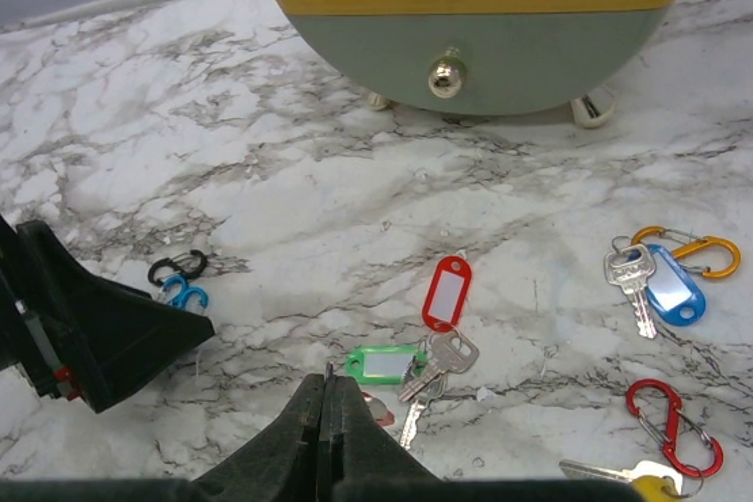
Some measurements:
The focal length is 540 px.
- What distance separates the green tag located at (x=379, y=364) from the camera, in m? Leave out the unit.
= 0.317
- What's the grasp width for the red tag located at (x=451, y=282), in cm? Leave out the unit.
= 2.1
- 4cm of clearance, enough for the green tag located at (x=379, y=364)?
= Yep
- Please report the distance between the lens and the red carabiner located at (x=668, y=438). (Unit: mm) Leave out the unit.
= 250
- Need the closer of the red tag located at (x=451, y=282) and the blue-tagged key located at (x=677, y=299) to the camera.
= blue-tagged key
